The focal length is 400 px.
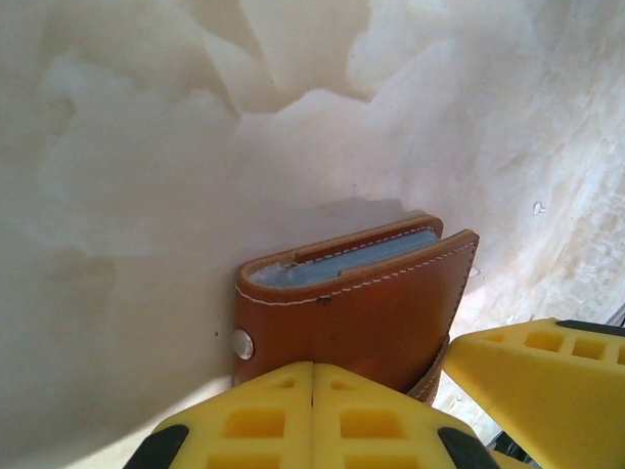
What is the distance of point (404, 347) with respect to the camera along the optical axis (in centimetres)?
11.1

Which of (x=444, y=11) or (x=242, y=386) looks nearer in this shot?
(x=242, y=386)

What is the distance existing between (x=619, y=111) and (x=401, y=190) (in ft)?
0.587

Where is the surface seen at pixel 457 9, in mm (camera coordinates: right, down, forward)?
(36, -56, 101)

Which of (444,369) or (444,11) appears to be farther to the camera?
(444,369)

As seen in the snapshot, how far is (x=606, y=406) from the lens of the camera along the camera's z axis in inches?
4.41

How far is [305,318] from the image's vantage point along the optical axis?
0.274 ft

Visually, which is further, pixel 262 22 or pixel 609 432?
pixel 609 432

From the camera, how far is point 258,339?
0.279 feet

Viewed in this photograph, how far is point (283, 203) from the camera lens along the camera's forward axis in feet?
0.289

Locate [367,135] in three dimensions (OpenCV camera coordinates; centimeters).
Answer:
(1.3, -2.4, 9.7)

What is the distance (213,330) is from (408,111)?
0.236 feet

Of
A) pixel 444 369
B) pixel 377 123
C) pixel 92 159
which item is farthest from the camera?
pixel 444 369

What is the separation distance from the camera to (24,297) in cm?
6.1

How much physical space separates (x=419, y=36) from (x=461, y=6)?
0.055 ft

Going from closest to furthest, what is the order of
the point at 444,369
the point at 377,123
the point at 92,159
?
1. the point at 92,159
2. the point at 377,123
3. the point at 444,369

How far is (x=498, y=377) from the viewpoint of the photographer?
0.130 metres

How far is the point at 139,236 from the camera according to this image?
7.0cm

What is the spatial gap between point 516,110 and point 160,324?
0.434ft

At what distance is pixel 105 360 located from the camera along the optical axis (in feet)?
0.244

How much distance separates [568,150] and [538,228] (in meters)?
0.040

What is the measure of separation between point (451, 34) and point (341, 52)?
39mm

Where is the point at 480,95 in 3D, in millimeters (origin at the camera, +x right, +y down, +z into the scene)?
(51, -42, 122)
